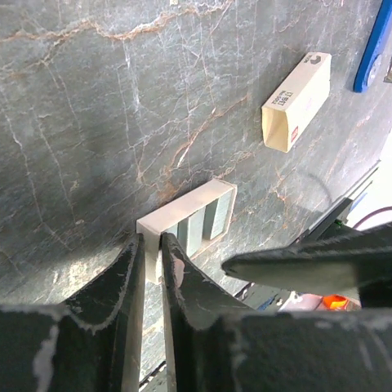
The staple tray at (189, 214) is how far from the camera? Give it in centimetres. Answer in a sentence.

From the viewpoint of this photo, the staple tray at (189, 214) is 15.6 cm away.

I'd like the real length of the cream box at (294, 103), please. Give it in centimetres. Answer in a sentence.

The actual length of the cream box at (294, 103) is close to 6.3 cm.

